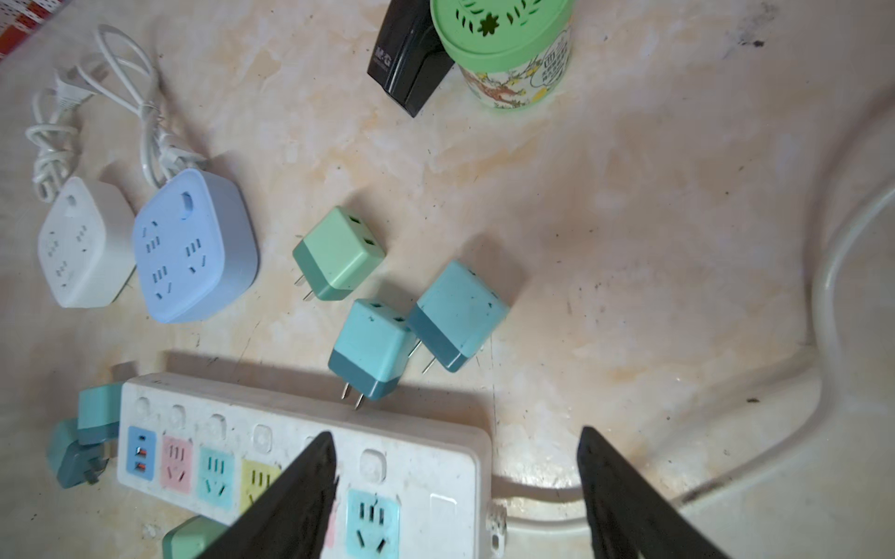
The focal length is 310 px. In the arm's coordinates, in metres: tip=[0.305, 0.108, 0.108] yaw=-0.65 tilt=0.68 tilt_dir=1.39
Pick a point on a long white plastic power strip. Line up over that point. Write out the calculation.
Long white plastic power strip: at (209, 435)
Where the gripper would land: (505, 385)
Gap right in the picture ≈ -0.204 m
Gap up in the picture ≈ -0.039 m
Picture right, in the arm's axes = (cos(yaw), sin(yaw)) = (cos(-0.65), sin(-0.65)) = (0.796, -0.605)
Picture up, in the arm's axes = (-sin(yaw), cos(yaw)) = (0.605, 0.796)
Move = gap right · picture right + gap up · picture up = -0.204 · (0.796, -0.605) + (-0.039) · (0.605, 0.796) = (-0.186, 0.092) m
New position = tip + move = (0.305, 0.108) + (-0.186, 0.092) = (0.119, 0.200) m
Length of the move = √((-0.186)² + 0.092²) = 0.208 m
Lined up before the move (within 0.02 m)? 0.208 ≥ 0.02, so no
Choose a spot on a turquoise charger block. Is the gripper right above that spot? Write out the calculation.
Turquoise charger block: at (458, 311)
Where the gripper would land: (505, 385)
Gap right in the picture ≈ -0.019 m
Gap up in the picture ≈ 0.040 m
Picture right, in the arm's axes = (cos(yaw), sin(yaw)) = (cos(-0.65), sin(-0.65)) = (0.796, -0.605)
Picture up, in the arm's axes = (-sin(yaw), cos(yaw)) = (0.605, 0.796)
Move = gap right · picture right + gap up · picture up = -0.019 · (0.796, -0.605) + 0.040 · (0.605, 0.796) = (0.009, 0.043) m
New position = tip + move = (0.305, 0.108) + (0.009, 0.043) = (0.314, 0.151) m
Length of the move = √(0.009² + 0.043²) = 0.044 m
Lined up (within 0.02 m)? 0.044 ≥ 0.02, so no
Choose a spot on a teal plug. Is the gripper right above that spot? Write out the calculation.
Teal plug: at (100, 398)
Where the gripper would land: (505, 385)
Gap right in the picture ≈ -0.350 m
Gap up in the picture ≈ -0.029 m
Picture right, in the arm's axes = (cos(yaw), sin(yaw)) = (cos(-0.65), sin(-0.65)) = (0.796, -0.605)
Picture up, in the arm's axes = (-sin(yaw), cos(yaw)) = (0.605, 0.796)
Move = gap right · picture right + gap up · picture up = -0.350 · (0.796, -0.605) + (-0.029) · (0.605, 0.796) = (-0.296, 0.189) m
New position = tip + move = (0.305, 0.108) + (-0.296, 0.189) = (0.009, 0.297) m
Length of the move = √((-0.296)² + 0.189²) = 0.351 m
Lined up (within 0.02 m)? 0.351 ≥ 0.02, so no
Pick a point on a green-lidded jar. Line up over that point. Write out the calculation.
Green-lidded jar: at (505, 39)
Where the gripper would land: (505, 385)
Gap right in the picture ≈ 0.014 m
Gap up in the picture ≈ 0.154 m
Picture right, in the arm's axes = (cos(yaw), sin(yaw)) = (cos(-0.65), sin(-0.65)) = (0.796, -0.605)
Picture up, in the arm's axes = (-sin(yaw), cos(yaw)) = (0.605, 0.796)
Move = gap right · picture right + gap up · picture up = 0.014 · (0.796, -0.605) + 0.154 · (0.605, 0.796) = (0.104, 0.114) m
New position = tip + move = (0.305, 0.108) + (0.104, 0.114) = (0.409, 0.222) m
Length of the move = √(0.104² + 0.114²) = 0.154 m
Lined up before the move (within 0.02 m)? 0.154 ≥ 0.02, so no
